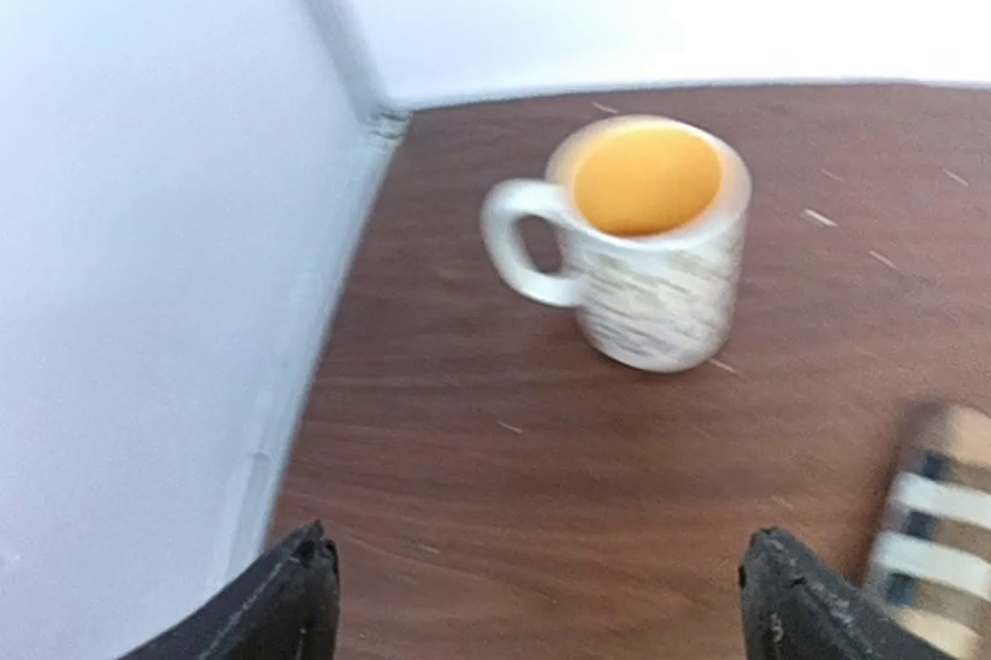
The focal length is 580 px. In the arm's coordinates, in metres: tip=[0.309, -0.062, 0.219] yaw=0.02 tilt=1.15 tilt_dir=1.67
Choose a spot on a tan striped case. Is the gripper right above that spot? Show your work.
Tan striped case: at (950, 521)
Where the gripper would land: (613, 641)
Gap right in the image ≈ 0.172 m
Gap up in the image ≈ 0.026 m
Image right, in the arm's axes = (cos(yaw), sin(yaw)) = (cos(0.02), sin(0.02)) = (1.000, 0.020)
Image up, in the arm's axes = (-sin(yaw), cos(yaw)) = (-0.020, 1.000)
Move = gap right * image right + gap up * image up = 0.172 * (1.000, 0.020) + 0.026 * (-0.020, 1.000) = (0.171, 0.029) m
Goal = tip + move = (0.309, -0.062) + (0.171, 0.029) = (0.480, -0.033) m
Length of the move = sqrt(0.171^2 + 0.029^2) = 0.173 m
Lined up (within 0.02 m)? 0.173 >= 0.02, so no
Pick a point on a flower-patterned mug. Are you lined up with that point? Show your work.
Flower-patterned mug: at (643, 195)
Where the gripper would land: (613, 641)
Gap right in the image ≈ 0.037 m
Gap up in the image ≈ 0.217 m
Image right, in the arm's axes = (cos(yaw), sin(yaw)) = (cos(0.02), sin(0.02)) = (1.000, 0.020)
Image up, in the arm's axes = (-sin(yaw), cos(yaw)) = (-0.020, 1.000)
Move = gap right * image right + gap up * image up = 0.037 * (1.000, 0.020) + 0.217 * (-0.020, 1.000) = (0.033, 0.218) m
Goal = tip + move = (0.309, -0.062) + (0.033, 0.218) = (0.342, 0.156) m
Length of the move = sqrt(0.033^2 + 0.218^2) = 0.220 m
Lined up (within 0.02 m)? 0.220 >= 0.02, so no
